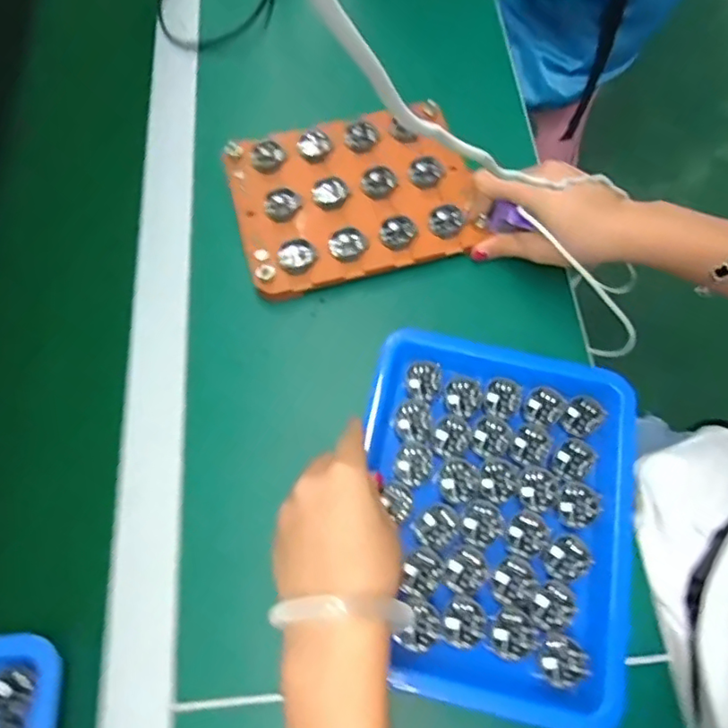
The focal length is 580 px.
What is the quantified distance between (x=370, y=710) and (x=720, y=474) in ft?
1.008

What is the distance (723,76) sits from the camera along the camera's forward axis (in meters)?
1.418

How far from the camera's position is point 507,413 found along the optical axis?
1.317 feet

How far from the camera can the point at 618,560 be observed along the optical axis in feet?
1.154

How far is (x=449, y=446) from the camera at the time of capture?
1.284ft

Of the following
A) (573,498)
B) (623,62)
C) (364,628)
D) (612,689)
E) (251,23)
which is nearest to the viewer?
(364,628)

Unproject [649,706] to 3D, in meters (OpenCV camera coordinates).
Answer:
(0.171, 0.205, 0.352)

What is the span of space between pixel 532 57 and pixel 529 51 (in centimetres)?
1.2

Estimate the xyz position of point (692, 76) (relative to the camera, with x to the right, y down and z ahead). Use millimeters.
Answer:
(780, -682, 1371)

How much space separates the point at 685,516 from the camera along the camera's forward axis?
39.3cm

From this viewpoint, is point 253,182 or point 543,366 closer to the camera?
point 543,366

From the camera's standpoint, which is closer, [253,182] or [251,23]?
[253,182]

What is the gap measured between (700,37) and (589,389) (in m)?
1.302

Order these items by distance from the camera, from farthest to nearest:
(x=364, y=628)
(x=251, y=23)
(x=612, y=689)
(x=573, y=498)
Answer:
(x=251, y=23) → (x=573, y=498) → (x=612, y=689) → (x=364, y=628)

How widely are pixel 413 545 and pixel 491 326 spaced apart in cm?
18.7

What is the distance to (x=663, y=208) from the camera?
1.268 ft

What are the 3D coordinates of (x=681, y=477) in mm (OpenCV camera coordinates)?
(223, 80, 411)

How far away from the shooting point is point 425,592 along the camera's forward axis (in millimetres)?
357

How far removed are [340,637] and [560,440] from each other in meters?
0.210

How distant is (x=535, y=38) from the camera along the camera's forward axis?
738 millimetres

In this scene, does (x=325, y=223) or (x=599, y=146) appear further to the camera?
(x=599, y=146)

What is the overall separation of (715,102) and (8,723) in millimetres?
1787

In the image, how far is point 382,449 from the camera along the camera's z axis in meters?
0.389
